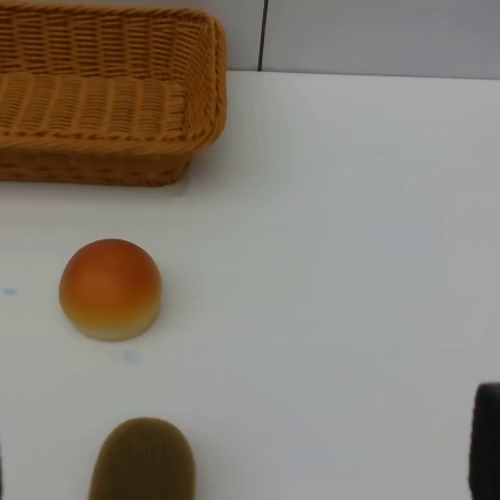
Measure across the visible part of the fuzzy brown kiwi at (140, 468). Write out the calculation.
Actual size ~ 5.0 cm
Edge pixels: (95, 468), (194, 468)
Size in the image = 194 - 95 = 99 px
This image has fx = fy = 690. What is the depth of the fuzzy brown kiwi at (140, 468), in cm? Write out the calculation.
Depth = focal length * actual size / size in the image = 690 * 5.0 / 99 = 34.8 cm
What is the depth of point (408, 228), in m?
0.531
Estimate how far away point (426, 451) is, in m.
0.408
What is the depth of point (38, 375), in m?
0.432
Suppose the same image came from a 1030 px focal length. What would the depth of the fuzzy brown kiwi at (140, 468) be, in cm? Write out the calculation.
Depth = focal length * actual size / size in the image = 1030 * 5.0 / 99 = 52.0 cm
